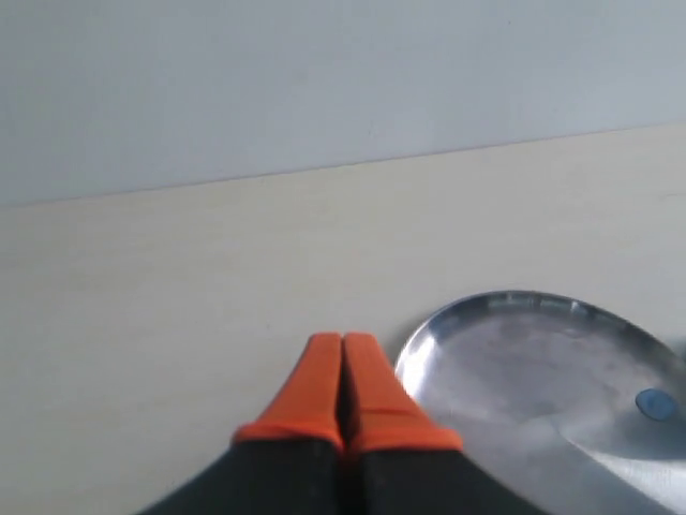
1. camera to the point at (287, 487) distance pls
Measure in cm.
6.3 centimeters.
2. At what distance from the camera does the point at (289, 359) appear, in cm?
44.9 centimeters.
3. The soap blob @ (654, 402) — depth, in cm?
42.0 centimeters.
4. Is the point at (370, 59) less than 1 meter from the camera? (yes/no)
Yes.
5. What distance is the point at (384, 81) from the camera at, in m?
0.594 meters.
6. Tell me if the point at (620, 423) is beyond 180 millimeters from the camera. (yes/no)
Yes.
